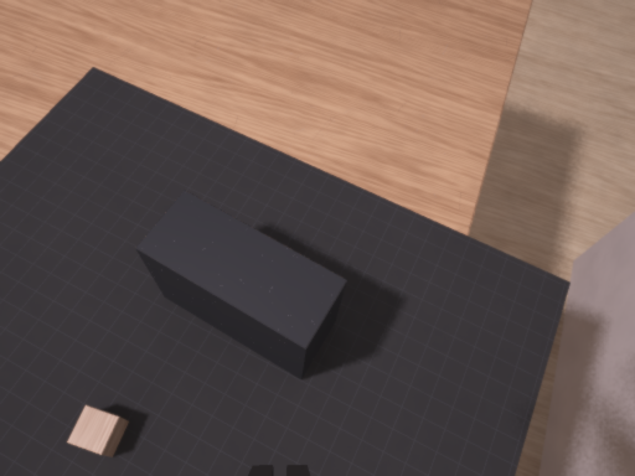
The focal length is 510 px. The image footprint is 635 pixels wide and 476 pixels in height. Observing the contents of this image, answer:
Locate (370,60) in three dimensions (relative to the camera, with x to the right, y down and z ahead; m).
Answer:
(0.059, -0.200, 0.577)

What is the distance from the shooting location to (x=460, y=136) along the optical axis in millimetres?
535

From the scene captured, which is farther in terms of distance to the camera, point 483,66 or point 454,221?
point 483,66

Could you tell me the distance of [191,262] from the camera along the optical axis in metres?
0.35

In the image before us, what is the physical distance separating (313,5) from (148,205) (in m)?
0.32

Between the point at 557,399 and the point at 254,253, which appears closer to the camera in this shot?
the point at 254,253

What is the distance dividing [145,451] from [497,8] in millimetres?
615

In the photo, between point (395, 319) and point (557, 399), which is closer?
point (395, 319)

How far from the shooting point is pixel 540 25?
150.0 cm

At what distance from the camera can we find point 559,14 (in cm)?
152.7

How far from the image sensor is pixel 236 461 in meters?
0.38

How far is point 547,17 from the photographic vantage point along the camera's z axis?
4.975ft

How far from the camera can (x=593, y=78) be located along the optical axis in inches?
55.74

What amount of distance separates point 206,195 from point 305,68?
0.626ft

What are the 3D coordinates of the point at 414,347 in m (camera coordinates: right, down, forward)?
(0.082, 0.092, 0.430)

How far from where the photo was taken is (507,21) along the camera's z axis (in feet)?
2.03

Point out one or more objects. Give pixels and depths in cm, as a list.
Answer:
- box (243, 282): 34.3 cm
- block (98, 431): 36.2 cm

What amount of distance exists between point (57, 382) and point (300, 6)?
477 mm
